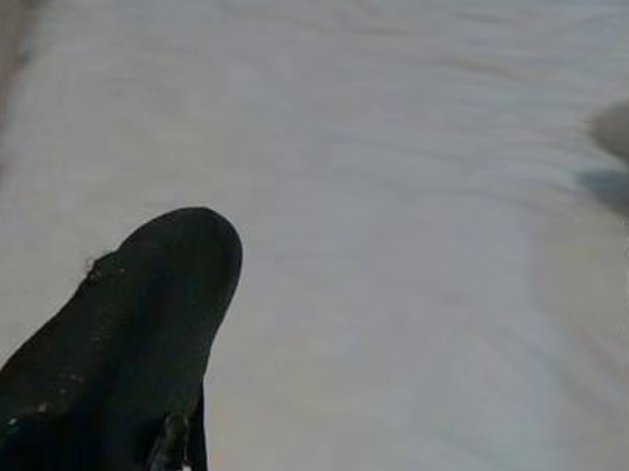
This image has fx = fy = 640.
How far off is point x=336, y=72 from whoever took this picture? 68.3 centimetres or so.
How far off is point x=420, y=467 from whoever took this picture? 33.6 centimetres or so.
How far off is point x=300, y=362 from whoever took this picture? 40.0 centimetres or so.
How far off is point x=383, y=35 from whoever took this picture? 74.1 centimetres or so.
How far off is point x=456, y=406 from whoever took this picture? 35.7 centimetres or so.
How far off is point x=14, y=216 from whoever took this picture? 56.9 centimetres or so.
